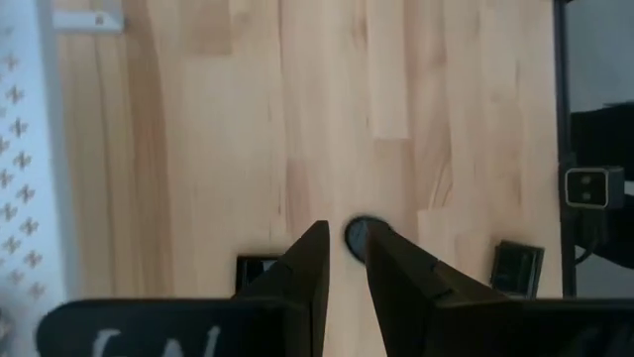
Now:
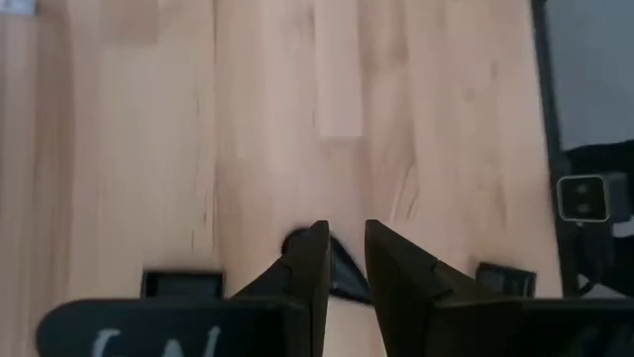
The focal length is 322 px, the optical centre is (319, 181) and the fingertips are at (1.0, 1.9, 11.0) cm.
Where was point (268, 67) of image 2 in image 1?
[328, 75]
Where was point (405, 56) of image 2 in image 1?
[444, 61]
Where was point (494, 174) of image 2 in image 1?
[514, 166]
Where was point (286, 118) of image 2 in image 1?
[344, 121]
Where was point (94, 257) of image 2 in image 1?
[192, 245]
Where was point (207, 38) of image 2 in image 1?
[274, 47]
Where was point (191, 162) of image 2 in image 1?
[266, 161]
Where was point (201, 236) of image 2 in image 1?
[277, 225]
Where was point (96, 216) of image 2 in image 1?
[190, 211]
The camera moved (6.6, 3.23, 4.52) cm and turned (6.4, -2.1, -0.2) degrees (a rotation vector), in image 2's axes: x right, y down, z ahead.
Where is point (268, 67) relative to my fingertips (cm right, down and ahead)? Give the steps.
Same point in image 1: (328, 75)
Lens distortion: small
With the camera's turn undone = (328, 75) rotated by (-6.4, 2.1, 0.2) degrees = (340, 114)
Shift in x = 340 - 268 = 72 px
Pixels from centre = 340 - 319 = 21 px
Depth = (focal length · move right - pixels from centre · move ahead) / shift = (322 · 6.6 - 21 · 4.52) / 72 = (2125.2 - 94.92) / 72 = 2030.28 / 72 = 28.2 cm
Right of the camera = (x - centre x) · depth / focal length = (268 - 319) · 28.2 / 322 = -4.5 cm
Down from the camera = (y - centre y) · depth / focal length = (67 - 181) · 28.2 / 322 = -10.0 cm
From the fingertips = (right, down, depth) - fingertips = (-4.5, -10.0, 28.2) - (1.0, 1.9, 11.0) = (-5.5, -11.9, 17.2) cm
Between the fingers? no
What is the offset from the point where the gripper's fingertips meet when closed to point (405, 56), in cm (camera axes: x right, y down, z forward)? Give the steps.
Same point in image 1: (444, 61)
Lens distortion: small
With the camera's turn undone = (444, 61) rotated by (-6.4, 2.1, 0.2) degrees = (454, 99)
Shift in x = 454 - 405 = 49 px
Pixels from centre = 454 - 319 = 135 px
Depth = (focal length · move right - pixels from centre · move ahead) / shift = (322 · 6.6 - 135 · 4.52) / 49 = (2125.2 - 610.2) / 49 = 1515 / 49 = 30.9 cm
Right of the camera ≈ 8.4 cm
Down from the camera ≈ -12.2 cm
From the fingertips = (right, down, depth) - fingertips = (8.4, -12.2, 30.9) - (1.0, 1.9, 11.0) = (7.4, -14.1, 19.9) cm
Between the fingers? no
